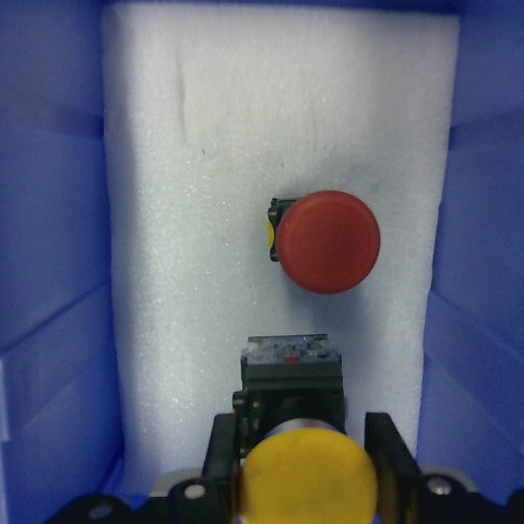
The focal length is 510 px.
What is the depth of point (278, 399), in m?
0.165
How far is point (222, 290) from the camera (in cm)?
26.4
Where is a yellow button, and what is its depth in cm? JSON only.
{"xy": [308, 475], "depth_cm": 13.0}
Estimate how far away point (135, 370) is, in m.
0.271
